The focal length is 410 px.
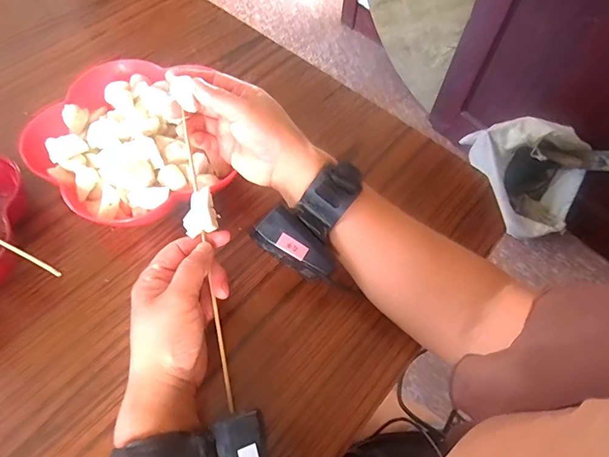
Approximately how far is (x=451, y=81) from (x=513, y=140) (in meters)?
0.450

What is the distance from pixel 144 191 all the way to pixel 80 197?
6.4 centimetres

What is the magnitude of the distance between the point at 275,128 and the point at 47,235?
240 mm

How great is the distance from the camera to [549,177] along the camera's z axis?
1175 millimetres

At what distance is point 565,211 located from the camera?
1.189 m

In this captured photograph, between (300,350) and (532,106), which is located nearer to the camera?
(300,350)

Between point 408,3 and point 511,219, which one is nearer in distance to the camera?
point 511,219

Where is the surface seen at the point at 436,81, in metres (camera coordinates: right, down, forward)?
(0.465, -0.516, 1.449)

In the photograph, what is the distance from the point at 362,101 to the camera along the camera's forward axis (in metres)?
0.489

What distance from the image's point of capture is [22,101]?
0.469 meters

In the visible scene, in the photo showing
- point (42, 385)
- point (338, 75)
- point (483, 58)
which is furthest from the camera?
point (338, 75)

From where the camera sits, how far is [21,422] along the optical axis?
30.2 centimetres

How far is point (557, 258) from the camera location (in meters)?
1.239

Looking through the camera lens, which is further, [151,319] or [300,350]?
[300,350]

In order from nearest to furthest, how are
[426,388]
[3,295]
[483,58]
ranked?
[3,295] < [426,388] < [483,58]

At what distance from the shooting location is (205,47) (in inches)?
20.98

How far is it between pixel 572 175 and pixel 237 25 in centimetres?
101.3

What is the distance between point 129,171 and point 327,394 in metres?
0.257

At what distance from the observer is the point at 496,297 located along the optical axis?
29.9 centimetres

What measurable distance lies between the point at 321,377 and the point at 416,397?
0.234 meters

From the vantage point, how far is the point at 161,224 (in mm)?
388

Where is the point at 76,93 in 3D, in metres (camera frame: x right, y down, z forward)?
(-0.238, -0.141, 0.429)

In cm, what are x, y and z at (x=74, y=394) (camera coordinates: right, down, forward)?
(-17.5, 12.7, 31.4)
